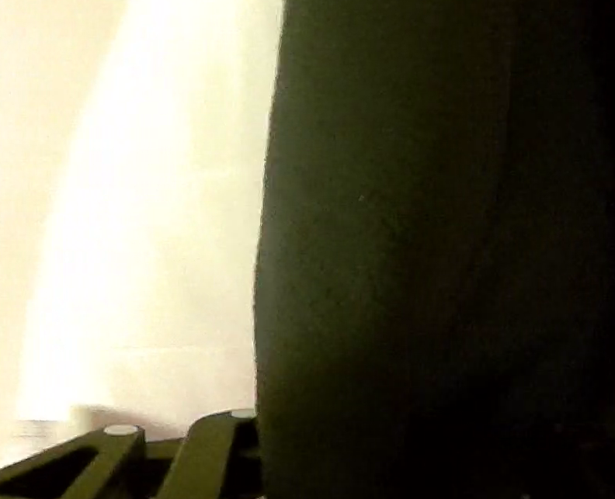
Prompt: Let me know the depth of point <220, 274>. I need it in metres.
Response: Roughly 0.500 m.

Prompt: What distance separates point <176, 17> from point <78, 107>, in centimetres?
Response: Approximately 24.9 cm.

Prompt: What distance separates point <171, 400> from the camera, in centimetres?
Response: About 57.8 cm.

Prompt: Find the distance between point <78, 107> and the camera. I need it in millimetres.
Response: It's about 604 mm away.

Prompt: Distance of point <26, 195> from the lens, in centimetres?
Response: Close to 65.5 cm.

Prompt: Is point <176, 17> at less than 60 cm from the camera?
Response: Yes.

